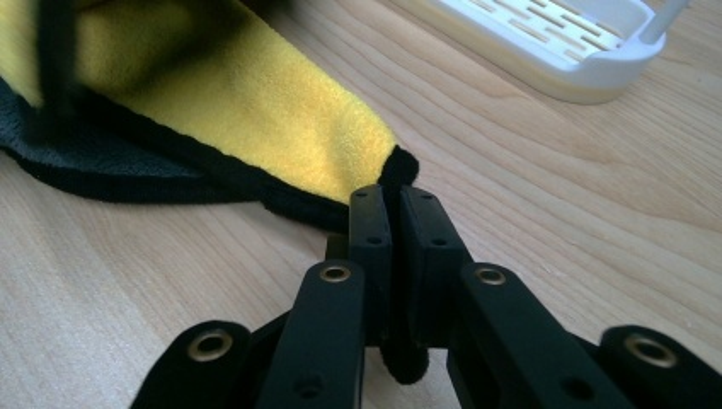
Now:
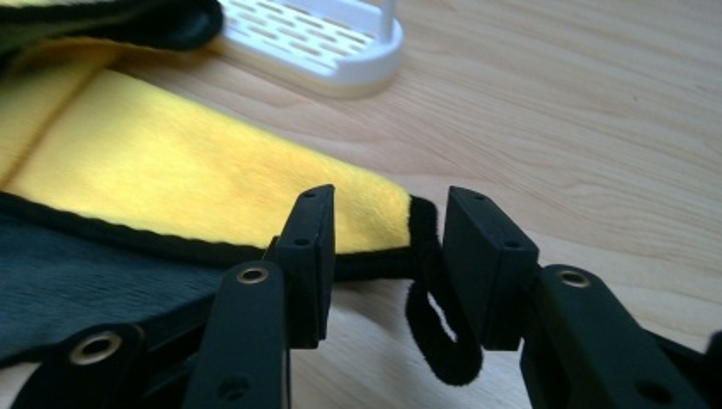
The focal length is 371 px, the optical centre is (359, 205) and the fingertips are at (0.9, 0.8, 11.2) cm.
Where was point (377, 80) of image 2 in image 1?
[617, 87]
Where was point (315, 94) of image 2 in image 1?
[533, 89]
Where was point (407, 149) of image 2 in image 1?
[653, 183]
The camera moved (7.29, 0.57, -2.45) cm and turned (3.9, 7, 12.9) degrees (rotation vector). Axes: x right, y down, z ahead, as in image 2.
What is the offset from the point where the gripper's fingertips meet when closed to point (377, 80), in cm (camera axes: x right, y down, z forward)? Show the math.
Match in image 1: (617, 87)
Lens distortion: small
Corrected for the turn = (617, 87) rotated by (-3.9, -7, -12.9) degrees = (524, 76)
Shift in x = 524 - 377 = 147 px
Pixels from centre = 524 - 359 = 165 px
Depth = (focal length * move right - pixels from centre * move ahead) / shift = (371 * 7.29 - 165 * (-2.45)) / 147 = (2704.59 - (-404.25)) / 147 = 3108.84 / 147 = 21.1 cm
Right of the camera = (x - centre x) * depth / focal length = (377 - 359) * 21.1 / 371 = 1.0 cm
Down from the camera = (y - centre y) * depth / focal length = (80 - 205) * 21.1 / 371 = -7.1 cm
Offset = (right, down, depth) - fingertips = (1.0, -7.1, 21.1) - (0.9, 0.8, 11.2) = (0.1, -7.9, 9.9) cm
Is that point where the fingertips would close? no
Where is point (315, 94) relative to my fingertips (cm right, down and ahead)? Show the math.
Match in image 1: (533, 89)
Lens distortion: small
Corrected for the turn = (533, 89) rotated by (-3.9, -7, -12.9) degrees = (453, 92)
Shift in x = 453 - 315 = 138 px
Pixels from centre = 453 - 359 = 94 px
Depth = (focal length * move right - pixels from centre * move ahead) / shift = (371 * 7.29 - 94 * (-2.45)) / 138 = (2704.59 - (-230.3)) / 138 = 2934.89 / 138 = 21.3 cm
Right of the camera = (x - centre x) * depth / focal length = (315 - 359) * 21.3 / 371 = -2.5 cm
Down from the camera = (y - centre y) * depth / focal length = (94 - 205) * 21.3 / 371 = -6.4 cm
Offset = (right, down, depth) - fingertips = (-2.5, -6.4, 21.3) - (0.9, 0.8, 11.2) = (-3.4, -7.2, 10.1) cm
Is that point where the fingertips would close? no
